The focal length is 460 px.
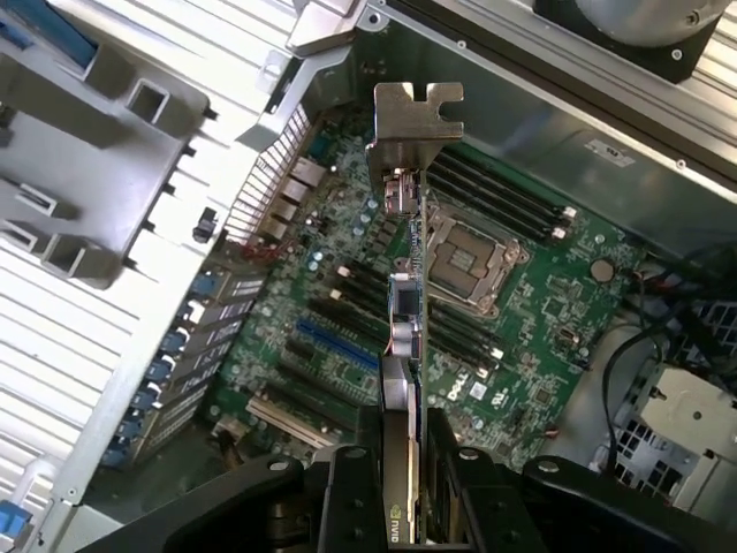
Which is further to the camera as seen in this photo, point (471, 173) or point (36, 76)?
point (471, 173)

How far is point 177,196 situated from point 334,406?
240mm

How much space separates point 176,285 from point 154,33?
0.979 ft

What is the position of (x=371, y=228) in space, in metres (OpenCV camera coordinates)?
(0.002, -0.046, 0.397)

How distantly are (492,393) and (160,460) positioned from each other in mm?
272

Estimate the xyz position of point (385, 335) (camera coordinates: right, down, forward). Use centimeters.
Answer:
(1.4, 4.7, 39.8)

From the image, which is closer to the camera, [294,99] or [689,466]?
[294,99]

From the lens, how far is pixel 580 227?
39.7 cm

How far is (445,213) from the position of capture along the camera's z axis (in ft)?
1.296

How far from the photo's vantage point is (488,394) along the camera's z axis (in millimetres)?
401

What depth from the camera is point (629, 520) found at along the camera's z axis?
0.091 metres

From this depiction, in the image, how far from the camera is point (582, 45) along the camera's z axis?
0.414 m

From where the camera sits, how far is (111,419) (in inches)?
9.98

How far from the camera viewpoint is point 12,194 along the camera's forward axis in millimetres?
410

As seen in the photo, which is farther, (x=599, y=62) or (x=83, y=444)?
(x=599, y=62)

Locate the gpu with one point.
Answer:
[405, 312]

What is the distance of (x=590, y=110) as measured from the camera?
0.248 m

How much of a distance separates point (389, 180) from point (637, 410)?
278mm

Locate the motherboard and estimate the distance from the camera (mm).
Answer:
(334, 335), 398 mm
